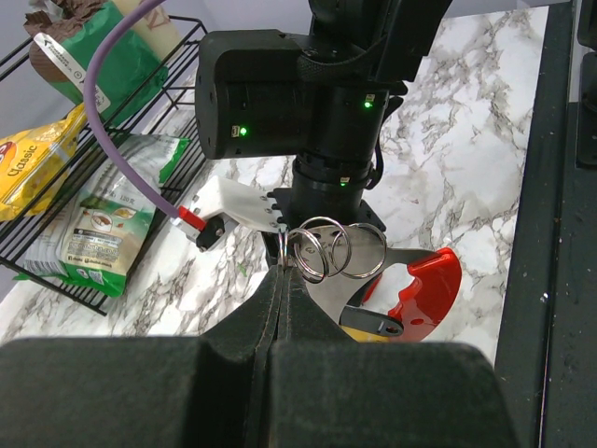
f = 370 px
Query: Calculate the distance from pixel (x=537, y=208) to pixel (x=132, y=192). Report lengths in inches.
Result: About 19.7in
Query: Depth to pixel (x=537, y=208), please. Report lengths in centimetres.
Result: About 38.4cm
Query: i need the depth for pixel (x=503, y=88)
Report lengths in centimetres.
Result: About 50.0cm
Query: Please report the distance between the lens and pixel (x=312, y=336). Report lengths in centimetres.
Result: About 8.0cm
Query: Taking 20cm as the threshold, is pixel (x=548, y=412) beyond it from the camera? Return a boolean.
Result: True
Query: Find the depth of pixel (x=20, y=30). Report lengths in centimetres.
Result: About 56.1cm
